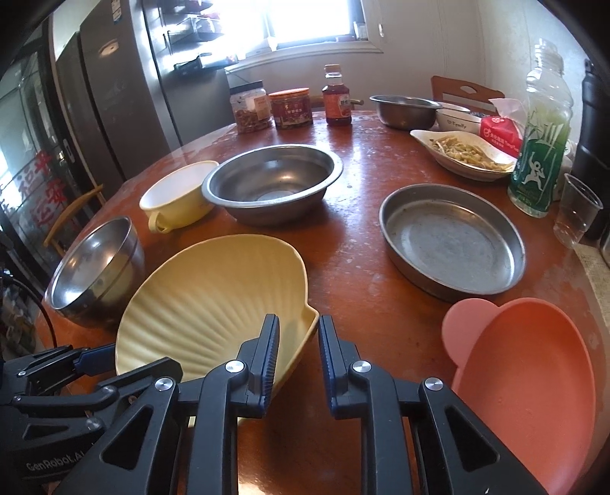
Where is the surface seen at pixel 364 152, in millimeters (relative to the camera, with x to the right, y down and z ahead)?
(101, -171, 338)

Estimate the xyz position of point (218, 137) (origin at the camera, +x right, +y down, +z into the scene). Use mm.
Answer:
(-240, -356, 586)

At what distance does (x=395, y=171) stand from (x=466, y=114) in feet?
1.06

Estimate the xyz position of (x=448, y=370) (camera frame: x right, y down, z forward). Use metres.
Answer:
(0.089, 0.067, 0.110)

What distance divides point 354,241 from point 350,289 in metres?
0.05

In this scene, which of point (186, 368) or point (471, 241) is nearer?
point (186, 368)

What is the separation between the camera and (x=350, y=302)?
0.518 ft

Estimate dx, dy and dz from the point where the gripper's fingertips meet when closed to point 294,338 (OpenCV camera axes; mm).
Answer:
(-5, 8, 1)

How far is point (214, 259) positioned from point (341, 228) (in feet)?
0.38

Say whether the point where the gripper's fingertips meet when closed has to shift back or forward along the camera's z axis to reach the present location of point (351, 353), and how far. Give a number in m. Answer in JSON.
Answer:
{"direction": "back", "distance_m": 0.040}

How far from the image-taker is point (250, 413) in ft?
0.21

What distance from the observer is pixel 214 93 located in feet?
3.29

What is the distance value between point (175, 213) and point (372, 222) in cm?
20.6

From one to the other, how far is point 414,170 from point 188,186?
12.53 inches

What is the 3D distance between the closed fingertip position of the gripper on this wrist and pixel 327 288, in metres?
0.05

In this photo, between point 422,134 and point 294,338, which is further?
point 422,134

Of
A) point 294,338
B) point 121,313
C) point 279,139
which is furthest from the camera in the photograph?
point 279,139

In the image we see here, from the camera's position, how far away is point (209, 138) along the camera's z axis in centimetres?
61.0

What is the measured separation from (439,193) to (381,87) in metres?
1.23

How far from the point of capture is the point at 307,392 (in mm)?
120

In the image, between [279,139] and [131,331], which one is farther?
[279,139]

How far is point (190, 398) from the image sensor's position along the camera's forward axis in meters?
0.06

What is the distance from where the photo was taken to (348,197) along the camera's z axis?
250 millimetres

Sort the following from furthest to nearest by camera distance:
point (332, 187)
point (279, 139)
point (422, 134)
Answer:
1. point (279, 139)
2. point (422, 134)
3. point (332, 187)

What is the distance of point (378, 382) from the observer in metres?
0.07

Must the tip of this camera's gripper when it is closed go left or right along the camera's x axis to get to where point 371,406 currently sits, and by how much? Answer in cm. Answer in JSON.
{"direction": "right", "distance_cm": 2.0}

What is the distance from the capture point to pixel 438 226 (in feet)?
0.63
